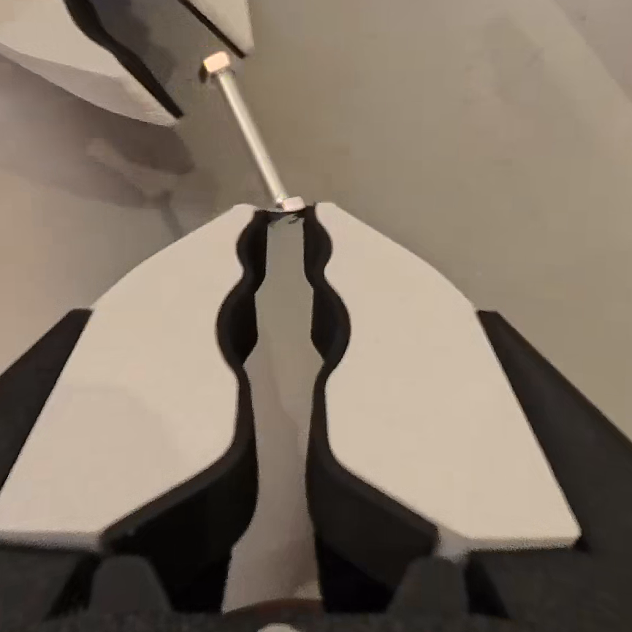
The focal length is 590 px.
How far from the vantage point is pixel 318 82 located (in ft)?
0.79

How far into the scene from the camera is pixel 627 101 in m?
0.24

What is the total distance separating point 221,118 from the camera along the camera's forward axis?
23.4 cm

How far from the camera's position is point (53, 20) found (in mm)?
145

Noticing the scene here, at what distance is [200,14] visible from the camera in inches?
5.74

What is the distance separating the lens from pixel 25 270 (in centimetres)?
20.7

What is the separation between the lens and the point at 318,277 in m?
0.10

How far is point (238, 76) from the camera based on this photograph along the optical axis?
0.24 meters
